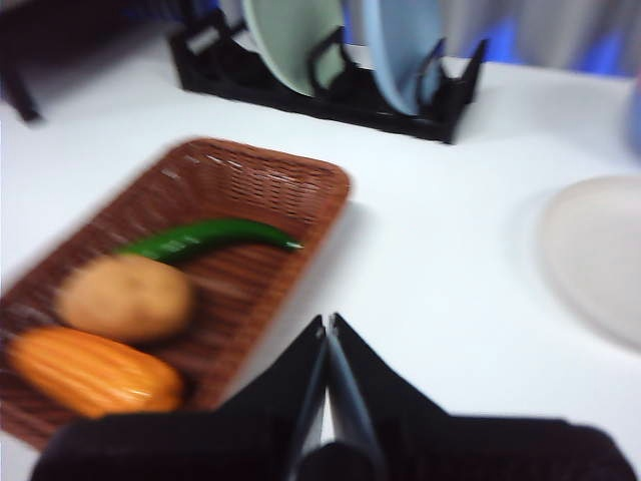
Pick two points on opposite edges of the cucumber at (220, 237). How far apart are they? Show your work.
Actual size ≈ 13.8 cm
Edge pixels: (119, 248), (283, 231)
Apparent size = √((283 − 119)² + (248 − 231)²) = 165 px
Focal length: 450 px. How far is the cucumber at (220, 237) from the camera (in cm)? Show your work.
Depth = focal length × actual size ÷ apparent size = 450 × 13.8 ÷ 165 = 37.6 cm
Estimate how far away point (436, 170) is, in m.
0.524
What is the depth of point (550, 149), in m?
0.544
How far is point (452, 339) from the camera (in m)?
0.365
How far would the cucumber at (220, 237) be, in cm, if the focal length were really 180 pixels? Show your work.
Depth = focal length × actual size ÷ apparent size = 180 × 13.8 ÷ 165 = 15.1 cm
